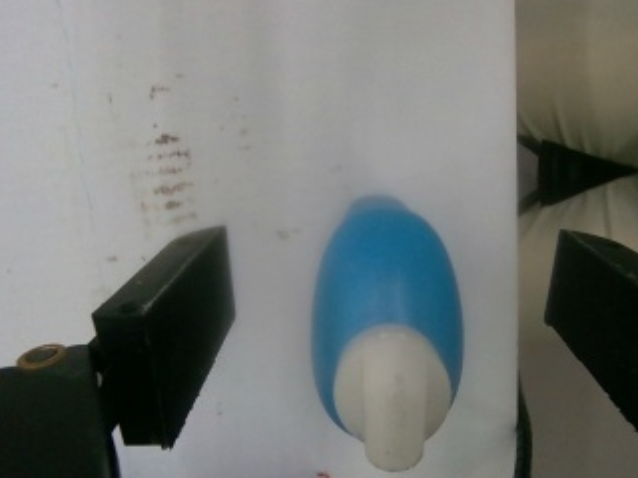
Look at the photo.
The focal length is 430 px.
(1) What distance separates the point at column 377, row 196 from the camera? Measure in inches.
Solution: 11.6 inches
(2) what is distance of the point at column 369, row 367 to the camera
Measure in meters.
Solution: 0.116 meters
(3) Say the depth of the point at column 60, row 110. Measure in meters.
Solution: 0.308 meters
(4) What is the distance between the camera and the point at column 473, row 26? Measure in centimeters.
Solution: 27.5 centimeters
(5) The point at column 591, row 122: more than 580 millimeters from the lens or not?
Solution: no
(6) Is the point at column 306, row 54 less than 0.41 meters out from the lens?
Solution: yes
